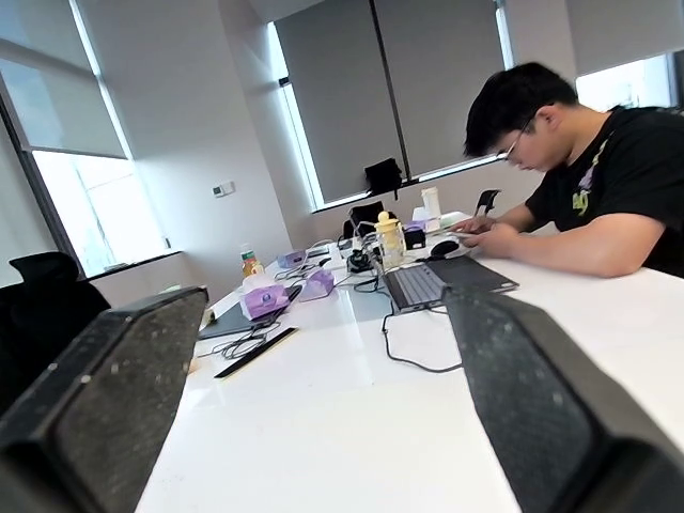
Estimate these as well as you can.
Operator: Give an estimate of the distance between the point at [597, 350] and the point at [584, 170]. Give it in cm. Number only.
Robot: 52.5
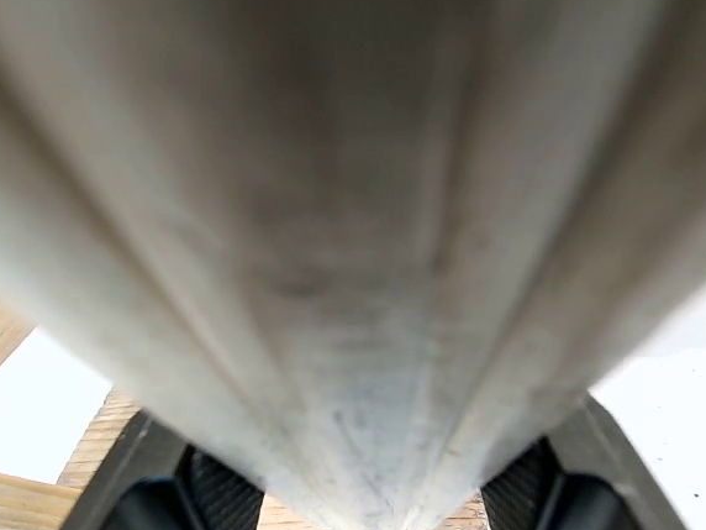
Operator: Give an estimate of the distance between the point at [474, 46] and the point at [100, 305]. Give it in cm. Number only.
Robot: 5.3
